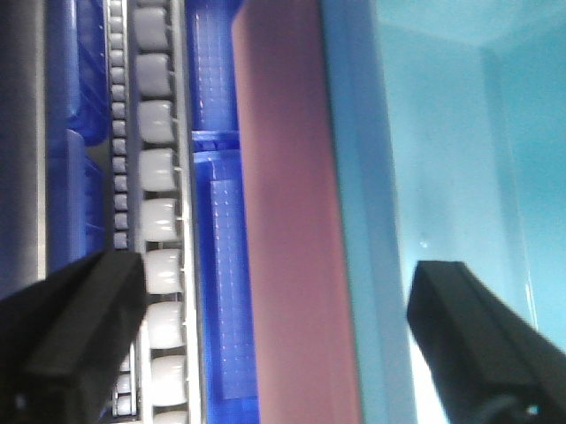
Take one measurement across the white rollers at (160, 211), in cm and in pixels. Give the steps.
True size ≈ 3.4 cm
Opposite edges: (138, 212), (190, 210)
Size in the image = √((190 - 138)² + (212 - 210)²) = 52 px
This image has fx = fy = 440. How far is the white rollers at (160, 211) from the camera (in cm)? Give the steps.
Distance from the camera = focal length × true size / size in the image = 440 × 3.4 / 52 = 28.8 cm
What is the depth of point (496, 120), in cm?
30.3
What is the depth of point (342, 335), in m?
0.156
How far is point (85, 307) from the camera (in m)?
0.091
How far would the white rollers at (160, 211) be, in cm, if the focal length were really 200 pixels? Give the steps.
Distance from the camera = focal length × true size / size in the image = 200 × 3.4 / 52 = 13.1 cm
